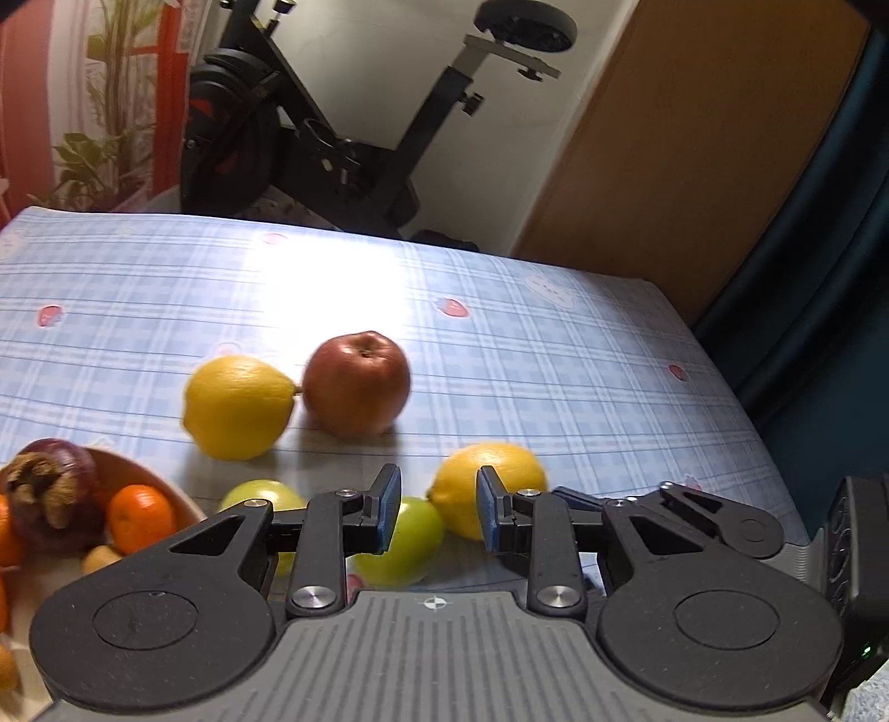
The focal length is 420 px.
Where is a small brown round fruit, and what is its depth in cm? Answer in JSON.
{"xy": [356, 379], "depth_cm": 21.3}
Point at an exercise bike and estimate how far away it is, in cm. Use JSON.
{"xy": [239, 149], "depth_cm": 87.9}
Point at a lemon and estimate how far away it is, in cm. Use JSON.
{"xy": [239, 402], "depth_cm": 18.5}
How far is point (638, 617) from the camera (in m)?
0.051
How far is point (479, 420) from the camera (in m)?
0.287
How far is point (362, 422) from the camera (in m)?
0.223
